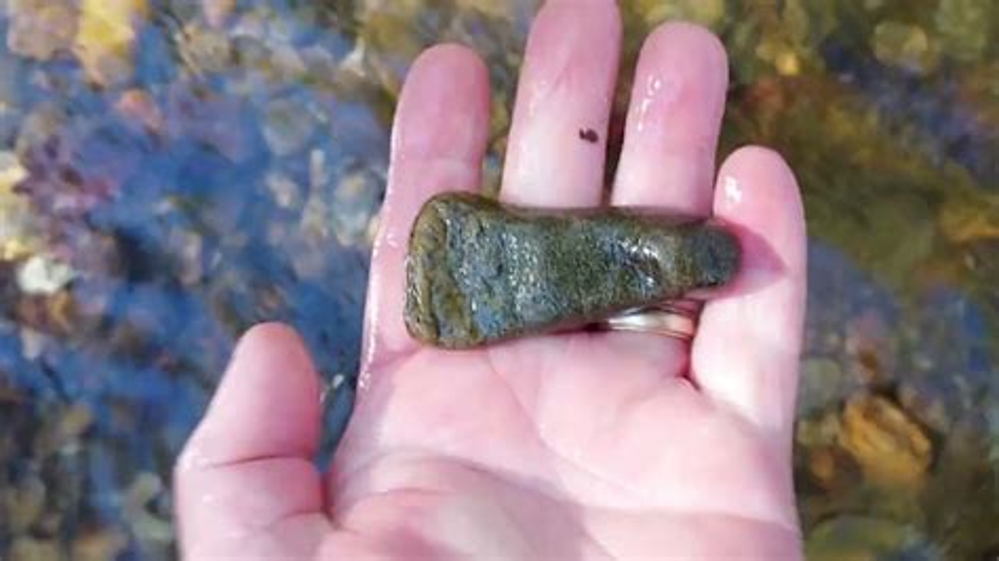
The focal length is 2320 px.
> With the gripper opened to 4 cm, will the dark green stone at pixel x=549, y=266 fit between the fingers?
yep
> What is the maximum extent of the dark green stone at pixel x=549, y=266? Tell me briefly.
Probably 7.3 cm.
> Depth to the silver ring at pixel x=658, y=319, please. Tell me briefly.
Looks like 51.1 cm.
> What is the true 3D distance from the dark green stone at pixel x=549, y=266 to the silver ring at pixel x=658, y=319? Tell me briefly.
2.7 cm
